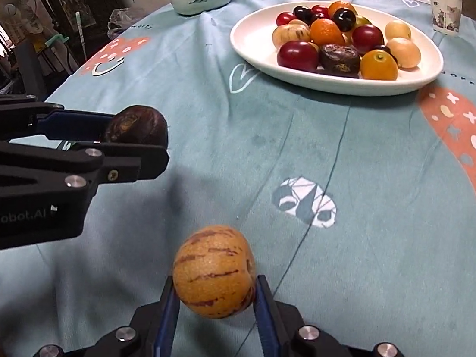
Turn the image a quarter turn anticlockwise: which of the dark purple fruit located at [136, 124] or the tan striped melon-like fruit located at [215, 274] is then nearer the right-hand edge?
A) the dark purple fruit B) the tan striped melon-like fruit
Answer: B)
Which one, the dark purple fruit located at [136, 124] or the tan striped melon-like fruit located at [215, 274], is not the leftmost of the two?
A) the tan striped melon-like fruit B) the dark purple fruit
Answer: A)
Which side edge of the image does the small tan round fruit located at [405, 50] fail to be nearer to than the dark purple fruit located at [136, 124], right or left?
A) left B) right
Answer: A)
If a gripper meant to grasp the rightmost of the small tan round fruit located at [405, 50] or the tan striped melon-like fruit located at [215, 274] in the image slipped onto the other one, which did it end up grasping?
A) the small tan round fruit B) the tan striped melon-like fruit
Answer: B)
